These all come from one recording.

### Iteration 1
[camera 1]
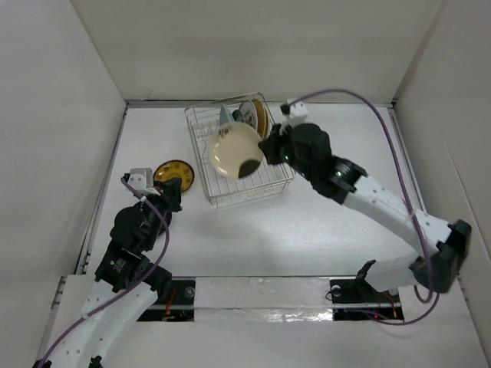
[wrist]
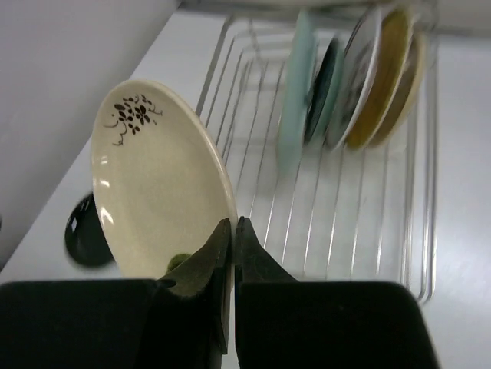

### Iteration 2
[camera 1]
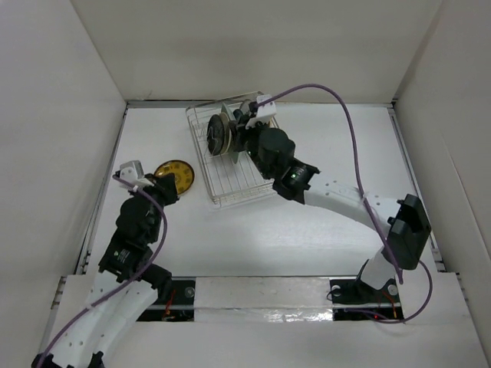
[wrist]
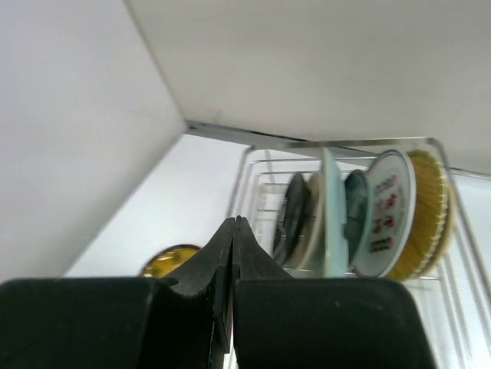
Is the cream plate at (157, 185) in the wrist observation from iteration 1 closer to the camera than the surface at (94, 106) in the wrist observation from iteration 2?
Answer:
Yes.
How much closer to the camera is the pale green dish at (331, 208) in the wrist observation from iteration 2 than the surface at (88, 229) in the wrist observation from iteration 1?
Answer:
20.7 cm.
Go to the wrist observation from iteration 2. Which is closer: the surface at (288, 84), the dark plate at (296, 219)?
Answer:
The dark plate at (296, 219).
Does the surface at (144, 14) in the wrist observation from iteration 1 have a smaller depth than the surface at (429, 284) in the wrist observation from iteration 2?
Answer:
No.
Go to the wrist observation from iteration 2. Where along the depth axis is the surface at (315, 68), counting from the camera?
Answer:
~53.3 cm.
